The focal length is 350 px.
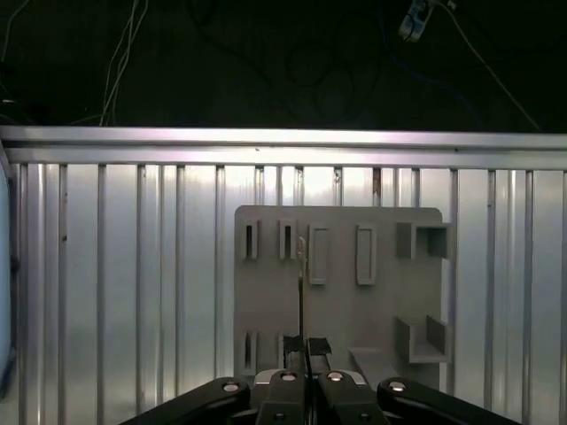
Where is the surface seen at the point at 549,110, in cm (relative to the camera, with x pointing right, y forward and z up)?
(93.9, 121.7, 37.8)

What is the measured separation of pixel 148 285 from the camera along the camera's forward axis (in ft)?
1.161

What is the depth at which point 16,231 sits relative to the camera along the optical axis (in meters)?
0.349

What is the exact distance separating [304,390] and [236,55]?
1.248 meters

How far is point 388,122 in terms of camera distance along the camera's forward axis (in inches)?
47.32

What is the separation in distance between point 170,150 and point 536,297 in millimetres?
405

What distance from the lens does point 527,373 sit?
1.181 feet

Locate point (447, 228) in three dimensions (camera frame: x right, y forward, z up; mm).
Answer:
(148, 312, -10)

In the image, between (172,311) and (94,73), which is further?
(94,73)

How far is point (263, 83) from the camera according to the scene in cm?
118.7

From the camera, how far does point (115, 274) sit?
353mm

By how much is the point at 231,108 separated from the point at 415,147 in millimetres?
930

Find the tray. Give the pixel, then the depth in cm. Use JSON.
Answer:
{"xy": [380, 309], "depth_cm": 34.9}

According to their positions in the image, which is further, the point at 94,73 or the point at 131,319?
the point at 94,73

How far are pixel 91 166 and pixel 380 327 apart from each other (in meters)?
0.332

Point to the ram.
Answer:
(302,287)

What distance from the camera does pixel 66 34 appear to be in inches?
46.80

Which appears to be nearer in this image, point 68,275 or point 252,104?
point 68,275

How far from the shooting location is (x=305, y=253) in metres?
0.337
